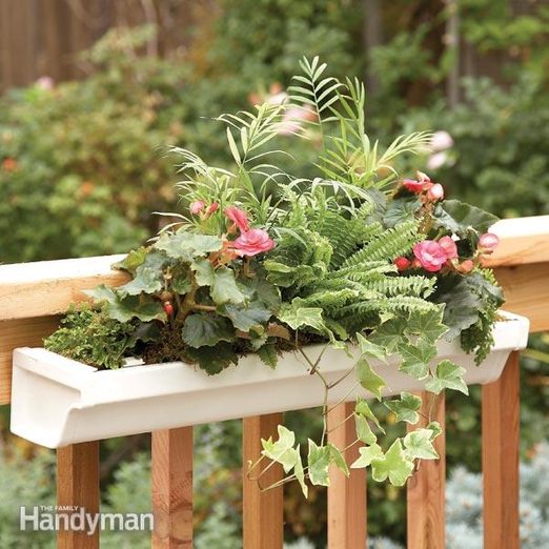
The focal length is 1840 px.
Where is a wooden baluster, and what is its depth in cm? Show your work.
Location: (346, 487)
Edge pixels: (343, 403), (348, 548)
Size in the image = √((348 − 343)² + (548 − 403)²) = 145 px
Physical size ≈ 18.3 cm
Depth = focal length × physical size / size in the image = 1840 × 18.3 / 145 = 232.2 cm
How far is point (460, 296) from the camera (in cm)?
219.7
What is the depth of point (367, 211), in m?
2.145
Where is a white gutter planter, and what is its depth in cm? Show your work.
Location: (196, 393)
Edge pixels: (15, 410), (524, 347)
Size in the image = √((524 − 15)² + (410 − 347)²) = 513 px
Physical size ≈ 57.4 cm
Depth = focal length × physical size / size in the image = 1840 × 57.4 / 513 = 205.9 cm
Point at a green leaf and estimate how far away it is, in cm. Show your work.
Location: (127, 305)
Edge pixels: (84, 292), (165, 317)
Size in the image = √((165 − 84)² + (317 − 292)²) = 85 px
Physical size ≈ 9.3 cm
Depth = focal length × physical size / size in the image = 1840 × 9.3 / 85 = 201.3 cm
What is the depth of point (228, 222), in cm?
209.3
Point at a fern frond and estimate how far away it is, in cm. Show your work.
Location: (388, 244)
Edge pixels: (344, 265), (418, 230)
Size in the image = √((418 − 344)² + (265 − 230)²) = 82 px
Physical size ≈ 9.5 cm
Depth = focal length × physical size / size in the image = 1840 × 9.5 / 82 = 213.2 cm
